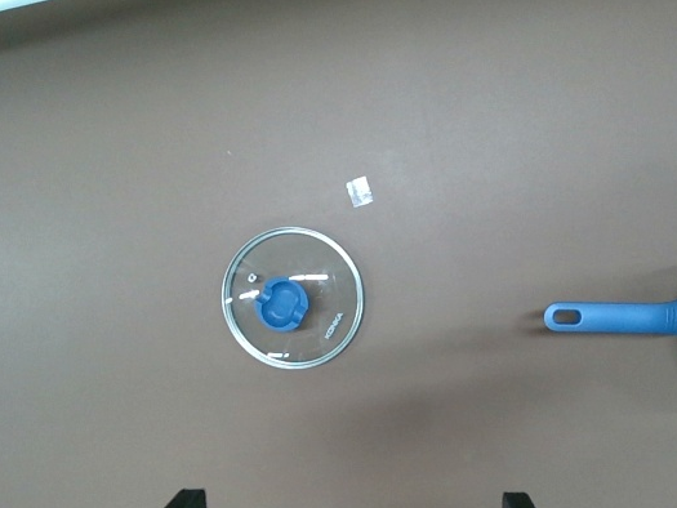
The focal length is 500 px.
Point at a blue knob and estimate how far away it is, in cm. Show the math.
Position in the image: (283, 306)
Edge pixels: (268, 327), (296, 282)
Size in pixels = √((296 − 268)² + (327 − 282)²) = 53 px
True size ≈ 6.1 cm
Distance from the camera = focal length × true size / size in pixels = 500 × 6.1 / 53 = 57.5 cm
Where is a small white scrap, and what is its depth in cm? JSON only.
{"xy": [360, 191], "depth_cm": 58.3}
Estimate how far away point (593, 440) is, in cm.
60.9
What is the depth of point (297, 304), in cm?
55.6
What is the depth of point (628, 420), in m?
0.60
